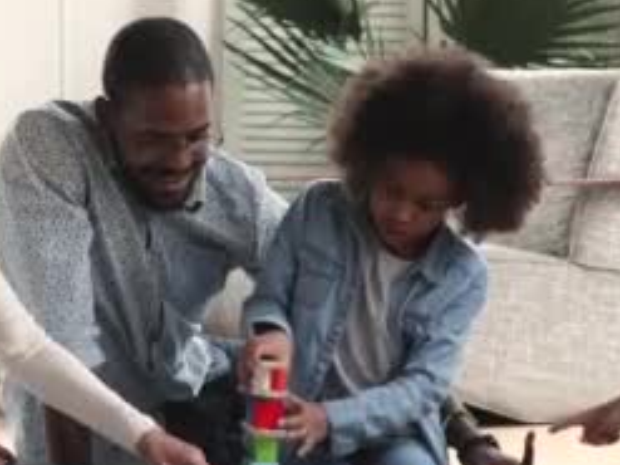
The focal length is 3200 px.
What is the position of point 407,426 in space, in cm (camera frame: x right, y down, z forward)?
(15, 29, 476)

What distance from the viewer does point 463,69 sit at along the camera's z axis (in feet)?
15.5

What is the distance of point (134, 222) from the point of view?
15.7ft

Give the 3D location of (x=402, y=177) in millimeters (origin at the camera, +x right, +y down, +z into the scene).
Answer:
(134, -80, 4635)

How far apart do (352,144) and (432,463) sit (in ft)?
1.61

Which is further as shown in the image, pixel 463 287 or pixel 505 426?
pixel 505 426

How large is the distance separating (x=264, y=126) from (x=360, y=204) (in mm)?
3541

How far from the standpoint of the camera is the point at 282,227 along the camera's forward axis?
4781mm

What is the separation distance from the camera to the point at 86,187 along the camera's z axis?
474 centimetres

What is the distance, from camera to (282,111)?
829 centimetres

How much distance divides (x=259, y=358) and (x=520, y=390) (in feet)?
7.75

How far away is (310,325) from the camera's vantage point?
4.71 metres

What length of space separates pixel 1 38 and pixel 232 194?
343 cm

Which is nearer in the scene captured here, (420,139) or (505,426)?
(420,139)

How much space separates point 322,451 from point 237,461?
0.22m

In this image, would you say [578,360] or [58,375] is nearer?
[58,375]

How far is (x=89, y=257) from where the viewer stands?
4759 millimetres

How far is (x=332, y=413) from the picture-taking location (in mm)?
4615

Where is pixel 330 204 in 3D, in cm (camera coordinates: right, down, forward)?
(3, -4, 476)

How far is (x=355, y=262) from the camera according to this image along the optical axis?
475 centimetres

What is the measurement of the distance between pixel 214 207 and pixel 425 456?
50 centimetres
